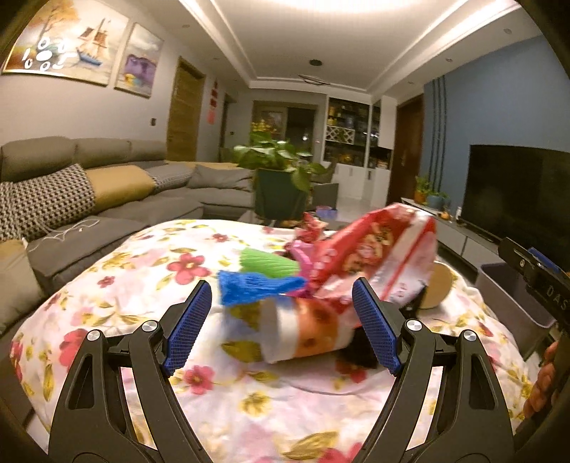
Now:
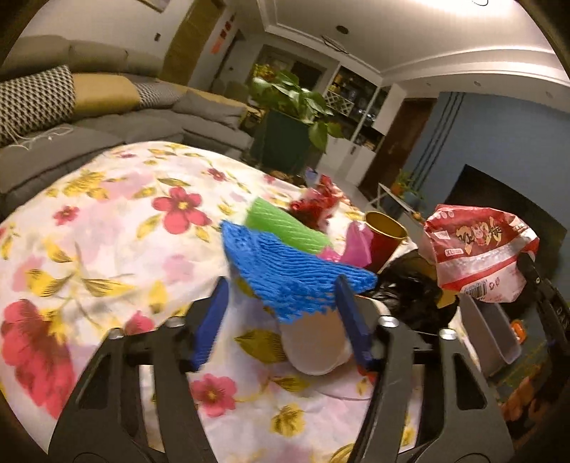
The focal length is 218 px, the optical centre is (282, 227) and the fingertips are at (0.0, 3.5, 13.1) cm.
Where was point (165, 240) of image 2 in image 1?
[176, 289]
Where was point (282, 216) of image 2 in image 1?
[267, 257]
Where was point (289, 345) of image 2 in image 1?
[262, 348]
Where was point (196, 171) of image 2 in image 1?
[201, 239]
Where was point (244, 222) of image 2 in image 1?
[239, 269]
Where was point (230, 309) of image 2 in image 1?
[220, 327]
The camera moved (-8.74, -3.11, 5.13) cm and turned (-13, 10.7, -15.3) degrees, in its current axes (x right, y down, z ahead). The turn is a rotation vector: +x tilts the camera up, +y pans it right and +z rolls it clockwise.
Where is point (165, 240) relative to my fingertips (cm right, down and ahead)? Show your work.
Same point in image 1: (176, 289)
Lens distortion: too large to triangulate
Depth ≈ 17.8 cm
Right of the camera ≈ -10.7 cm
Down from the camera ≈ 1.2 cm
Offset = (right, down, depth) - fingertips = (-10.7, 1.2, 17.8) - (0.0, 3.5, 13.1) = (-10.7, -2.3, 4.7) cm
Would the fingertips close on that exact spot? no
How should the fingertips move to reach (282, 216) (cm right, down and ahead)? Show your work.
Same point in image 1: (267, 257)
Lens distortion: small
Corrected for the turn = (267, 257) rotated by (13, -10.7, 15.3) degrees = (224, 197)
Parallax in x = 224 - 282 = -58 px
Pixels from centre = 224 - 282 = -58 px
Depth = (focal length * move right - pixels from centre * move ahead) / parallax = (218 * (-8.74) - (-58) * 5.13) / (-58) = (-1905.32 - (-297.54)) / (-58) = -1607.78 / (-58) = 27.7 cm
Right of the camera = (x - centre x) * depth / focal length = (282 - 282) * 27.7 / 218 = 0.0 cm
Down from the camera = (y - centre y) * depth / focal length = (216 - 227) * 27.7 / 218 = -1.4 cm
Offset = (right, down, depth) - fingertips = (0.0, -1.4, 27.7) - (0.0, 3.5, 13.1) = (0.0, -4.9, 14.6) cm
Would the fingertips close on that exact spot? no
